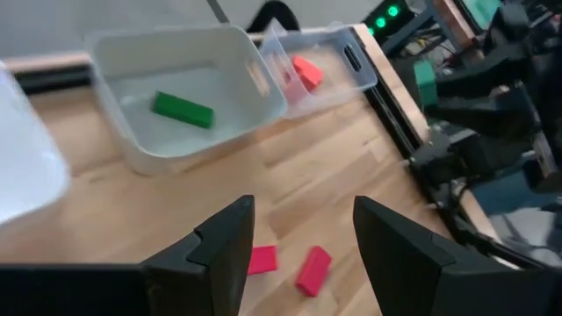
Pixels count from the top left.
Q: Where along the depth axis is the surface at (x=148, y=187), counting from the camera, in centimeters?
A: 31.7
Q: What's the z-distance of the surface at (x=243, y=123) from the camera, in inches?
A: 16.2
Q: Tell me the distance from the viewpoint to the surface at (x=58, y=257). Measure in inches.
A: 9.9
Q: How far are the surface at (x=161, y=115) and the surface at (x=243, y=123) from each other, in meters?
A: 0.112
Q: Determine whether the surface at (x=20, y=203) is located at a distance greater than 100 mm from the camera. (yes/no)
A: yes
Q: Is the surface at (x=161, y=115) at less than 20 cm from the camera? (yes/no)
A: no
